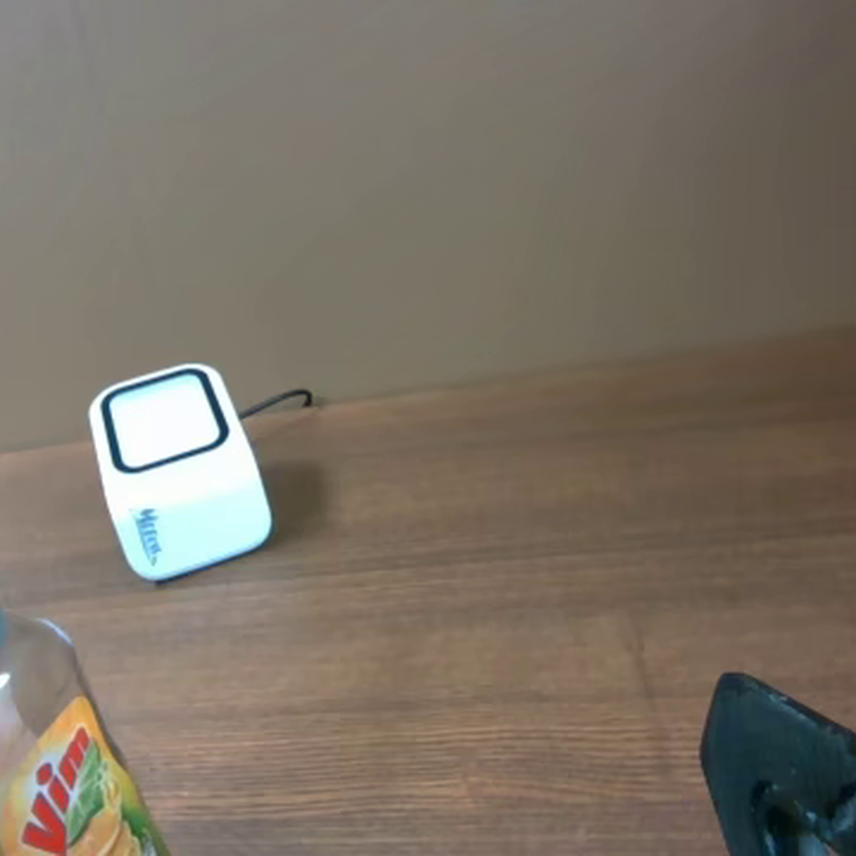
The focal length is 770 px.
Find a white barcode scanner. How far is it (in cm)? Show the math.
Pixel: (184, 488)
Edge pixels: (106, 493), (250, 445)
Apparent span = sqrt((250 - 106)^2 + (493 - 445)^2) = 152 px
Actual span: about 8.8 cm
Distance = focal length * actual span / apparent span = 770 * 8.8 / 152 = 44.6 cm
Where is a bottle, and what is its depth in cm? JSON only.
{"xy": [46, 795], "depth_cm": 20.7}
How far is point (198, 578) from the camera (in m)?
0.46
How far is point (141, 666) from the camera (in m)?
0.40
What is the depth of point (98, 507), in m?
0.56
